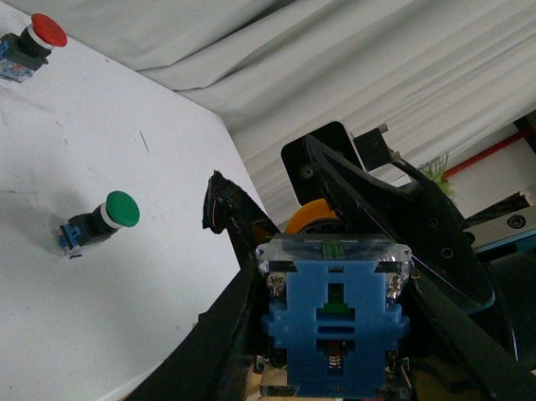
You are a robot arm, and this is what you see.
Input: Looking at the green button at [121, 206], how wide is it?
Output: Approximately 0.037 metres.
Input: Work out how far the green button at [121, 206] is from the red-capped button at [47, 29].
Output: Approximately 0.205 metres.
